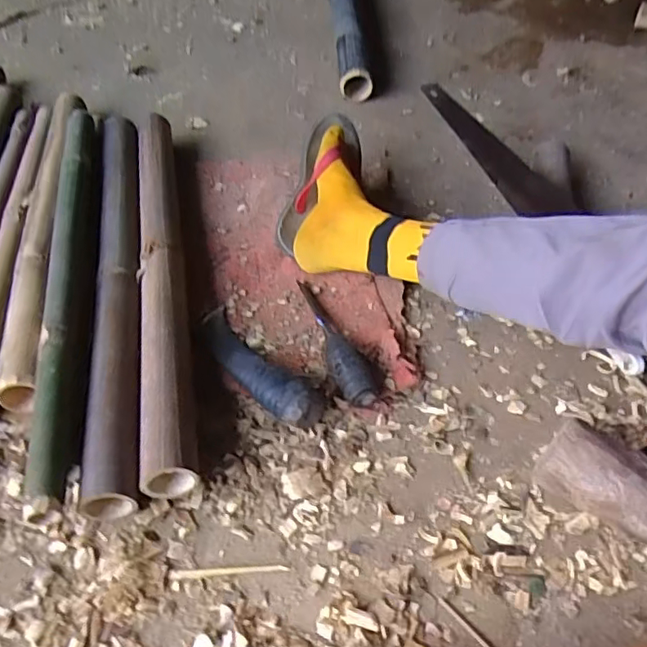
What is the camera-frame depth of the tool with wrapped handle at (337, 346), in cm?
65.2
